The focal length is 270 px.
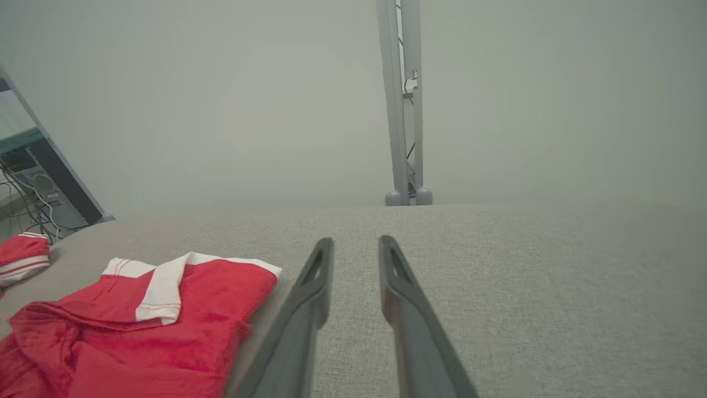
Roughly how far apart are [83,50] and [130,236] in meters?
0.52

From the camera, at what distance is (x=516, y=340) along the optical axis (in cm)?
19.5

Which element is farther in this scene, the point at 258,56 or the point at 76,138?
the point at 76,138

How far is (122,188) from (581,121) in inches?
47.26

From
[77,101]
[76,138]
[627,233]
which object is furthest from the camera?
[76,138]

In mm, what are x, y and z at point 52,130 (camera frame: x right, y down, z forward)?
(-849, -255, 734)

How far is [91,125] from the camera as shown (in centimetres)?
71.2

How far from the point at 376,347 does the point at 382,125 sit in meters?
0.50

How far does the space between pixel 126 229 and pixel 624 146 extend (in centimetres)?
97.0

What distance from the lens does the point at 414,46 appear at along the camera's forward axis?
0.51 m

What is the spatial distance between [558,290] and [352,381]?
185 mm

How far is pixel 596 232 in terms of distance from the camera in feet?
0.93

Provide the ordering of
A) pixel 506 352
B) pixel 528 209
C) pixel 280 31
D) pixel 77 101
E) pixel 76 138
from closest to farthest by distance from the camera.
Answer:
1. pixel 506 352
2. pixel 528 209
3. pixel 280 31
4. pixel 77 101
5. pixel 76 138

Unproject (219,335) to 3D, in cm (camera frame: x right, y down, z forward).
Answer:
(-9.6, 8.4, 19.6)

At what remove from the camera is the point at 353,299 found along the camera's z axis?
24.8 cm

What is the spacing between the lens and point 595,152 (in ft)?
1.80

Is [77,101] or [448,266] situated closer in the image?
[448,266]

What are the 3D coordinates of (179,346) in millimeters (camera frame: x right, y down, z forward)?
(-124, 91, 193)

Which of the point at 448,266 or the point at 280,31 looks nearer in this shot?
the point at 448,266

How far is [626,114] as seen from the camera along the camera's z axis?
1.634ft

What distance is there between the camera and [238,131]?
0.66 meters

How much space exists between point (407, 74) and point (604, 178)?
48.1cm

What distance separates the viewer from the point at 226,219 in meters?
0.44
